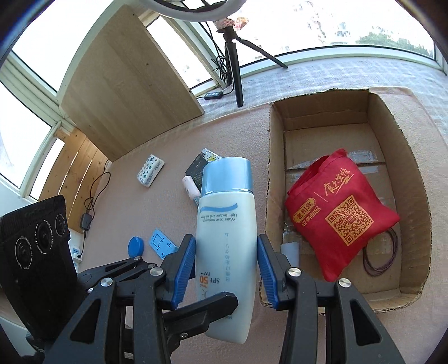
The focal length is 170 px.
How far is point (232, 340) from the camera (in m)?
0.092
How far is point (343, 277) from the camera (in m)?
0.141
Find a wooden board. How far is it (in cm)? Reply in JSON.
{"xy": [125, 95], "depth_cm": 39.1}
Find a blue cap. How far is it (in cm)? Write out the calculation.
Location: (224, 175)
Edges: (202, 177), (251, 174)
Size in the image = √((251 - 202)² + (177 - 174)²) = 49 px
Actual size ≈ 3.7 cm
Depth = focal length × actual size / size in the image = 170 × 3.7 / 49 = 12.8 cm
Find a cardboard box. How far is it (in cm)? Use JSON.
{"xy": [311, 125], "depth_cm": 23.5}
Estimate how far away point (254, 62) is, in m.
0.403
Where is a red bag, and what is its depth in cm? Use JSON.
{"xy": [333, 206], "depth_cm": 13.6}
